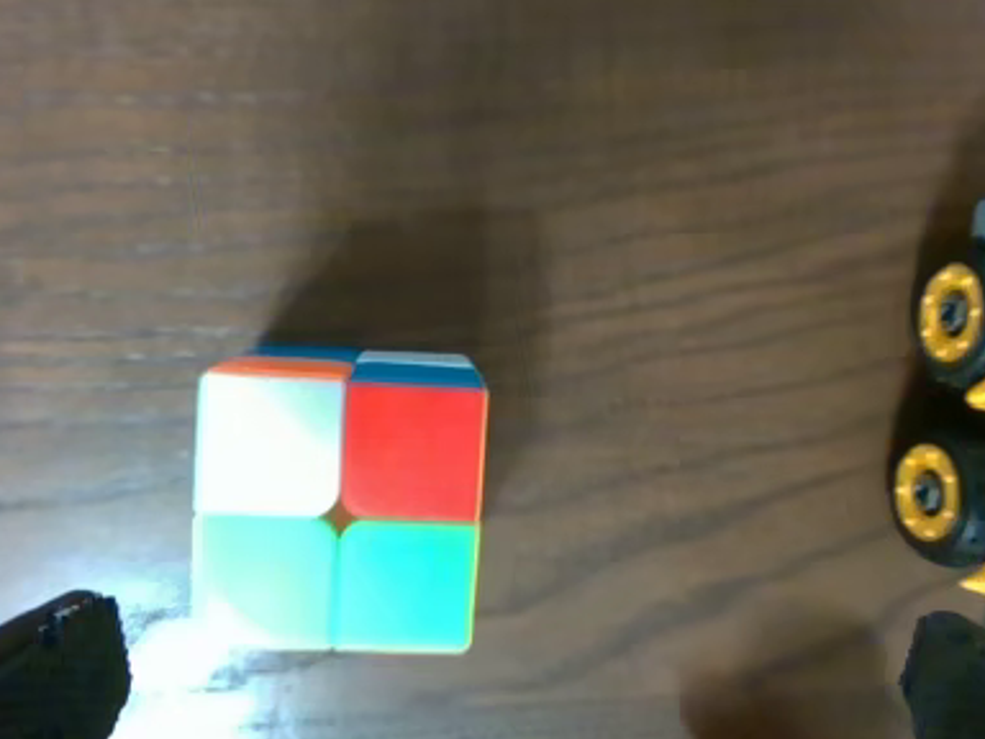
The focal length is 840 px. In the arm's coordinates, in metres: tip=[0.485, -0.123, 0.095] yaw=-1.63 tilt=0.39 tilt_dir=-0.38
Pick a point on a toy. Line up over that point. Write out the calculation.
Toy: at (342, 432)
Where the gripper would land: (468, 538)
Offset right in the picture ≈ -0.022 m
Offset up in the picture ≈ 0.019 m
Picture right, in the arm's axes = (cos(yaw), sin(yaw)) = (cos(-1.63), sin(-1.63)) = (-0.059, -0.998)
Picture up, in the arm's axes = (-sin(yaw), cos(yaw)) = (0.998, -0.059)
Move = offset right × picture right + offset up × picture up = -0.022 × (-0.059, -0.998) + 0.019 × (0.998, -0.059) = (0.020, 0.021) m
Goal = tip + move = (0.485, -0.123) + (0.020, 0.021) = (0.505, -0.102) m
Length of the move = √(0.020² + 0.021²) = 0.029 m
Already lined up (within 0.02 m)? 0.029 ≥ 0.02, so no
